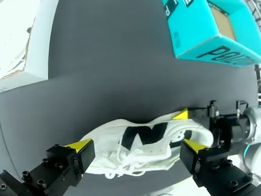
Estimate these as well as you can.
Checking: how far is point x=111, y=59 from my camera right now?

~266 mm

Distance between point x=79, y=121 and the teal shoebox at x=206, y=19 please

~340 mm

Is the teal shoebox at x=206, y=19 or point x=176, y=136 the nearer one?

The teal shoebox at x=206, y=19

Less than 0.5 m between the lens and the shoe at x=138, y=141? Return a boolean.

True

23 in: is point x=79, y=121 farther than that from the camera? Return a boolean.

False

